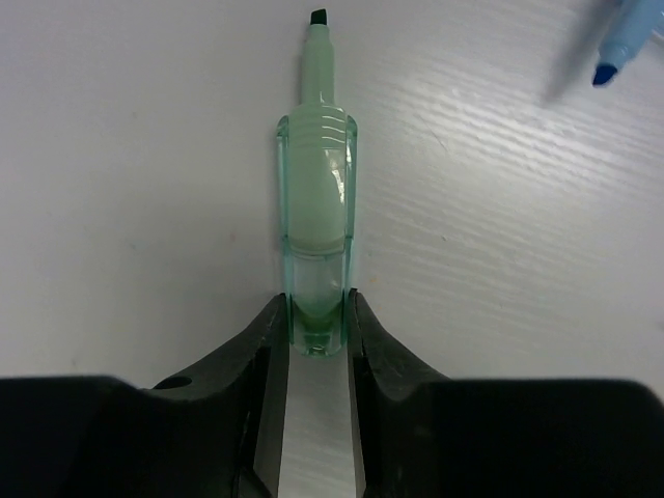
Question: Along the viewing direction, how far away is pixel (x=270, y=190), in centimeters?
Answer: Its depth is about 14.5 cm.

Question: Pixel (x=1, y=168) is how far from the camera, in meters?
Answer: It's roughly 0.147 m from the lens.

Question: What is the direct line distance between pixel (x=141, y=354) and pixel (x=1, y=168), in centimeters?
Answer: They're about 8.4 cm apart.

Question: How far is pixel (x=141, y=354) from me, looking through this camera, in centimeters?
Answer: It's about 15.4 cm away.

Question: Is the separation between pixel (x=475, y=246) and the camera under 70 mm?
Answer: no

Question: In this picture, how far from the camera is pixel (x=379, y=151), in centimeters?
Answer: Looks like 14.2 cm.

